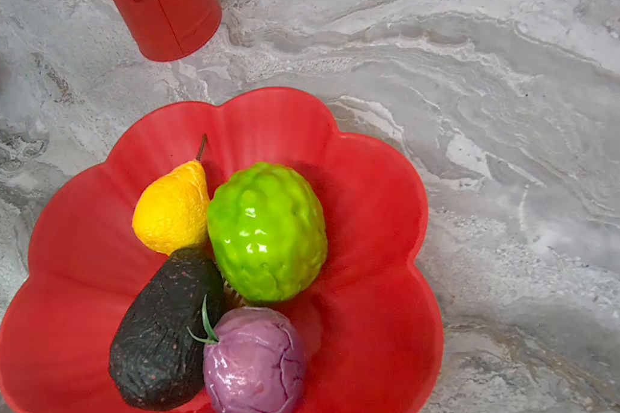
the bumpy green ball at pixel (264,213) aperture needed = 6.1 centimeters
the dark avocado at pixel (156,353) camera distance = 20.6 centimeters
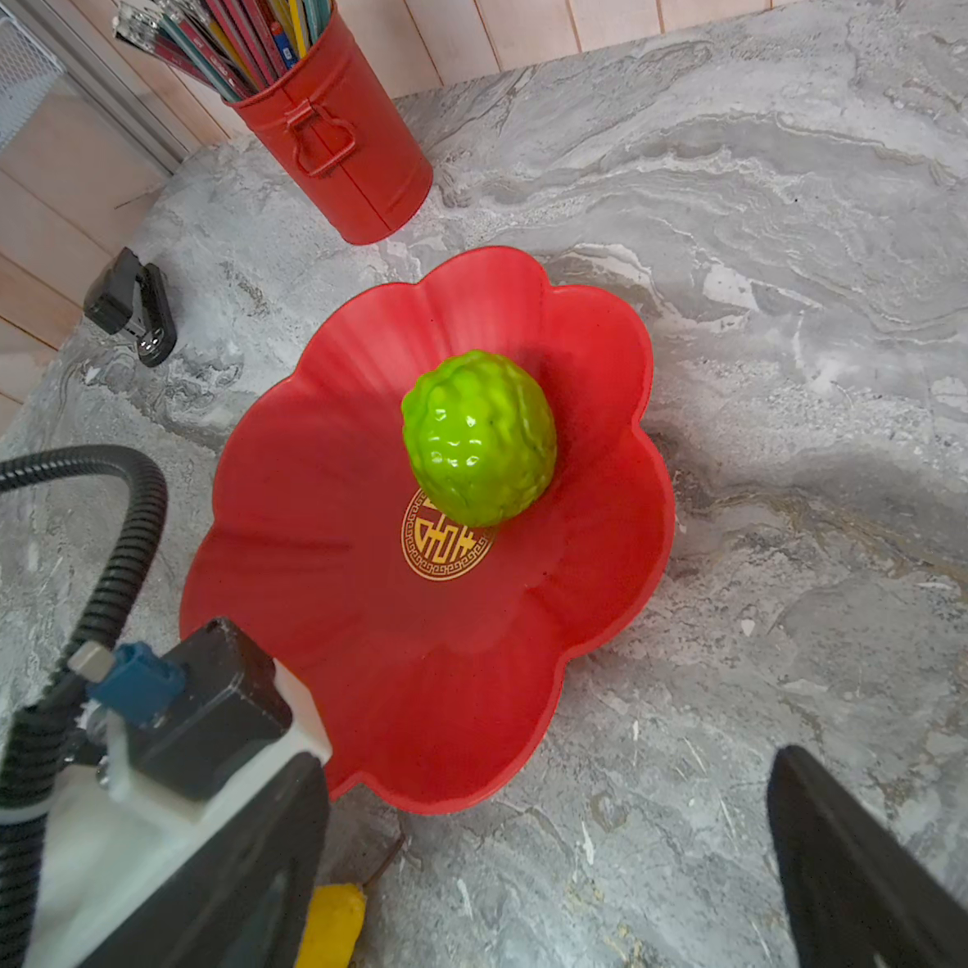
the red scalloped fruit bowl at pixel (427,621) camera distance = 27.3 centimeters
